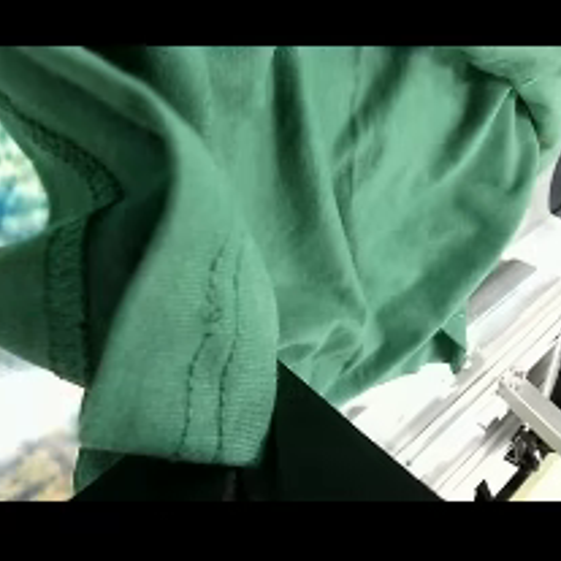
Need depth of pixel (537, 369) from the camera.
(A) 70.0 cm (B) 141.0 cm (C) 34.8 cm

A

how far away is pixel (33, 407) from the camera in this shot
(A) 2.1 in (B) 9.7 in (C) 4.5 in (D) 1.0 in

B

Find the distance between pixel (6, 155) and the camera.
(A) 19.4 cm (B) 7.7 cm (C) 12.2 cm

A

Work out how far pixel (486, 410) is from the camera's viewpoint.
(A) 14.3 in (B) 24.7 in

B

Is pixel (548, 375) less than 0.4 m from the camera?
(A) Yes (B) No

B

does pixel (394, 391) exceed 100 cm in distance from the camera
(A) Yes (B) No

B

